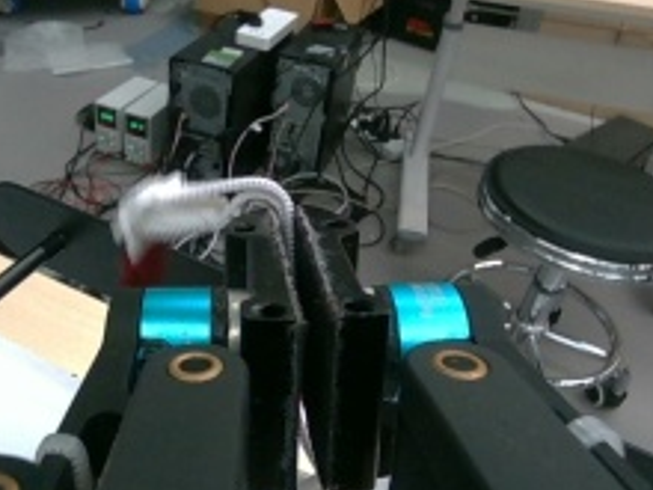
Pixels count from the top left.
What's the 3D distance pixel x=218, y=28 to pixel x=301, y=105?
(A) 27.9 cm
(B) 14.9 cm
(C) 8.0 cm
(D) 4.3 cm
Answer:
A
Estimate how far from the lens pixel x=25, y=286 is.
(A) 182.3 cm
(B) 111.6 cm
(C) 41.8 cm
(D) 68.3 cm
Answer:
C
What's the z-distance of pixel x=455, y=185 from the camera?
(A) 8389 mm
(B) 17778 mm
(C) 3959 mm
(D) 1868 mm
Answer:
D
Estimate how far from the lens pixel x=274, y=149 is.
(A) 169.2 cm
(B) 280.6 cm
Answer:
A
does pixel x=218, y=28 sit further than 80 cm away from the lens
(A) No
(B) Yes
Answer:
B
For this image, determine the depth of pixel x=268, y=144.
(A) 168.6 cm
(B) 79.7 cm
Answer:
A
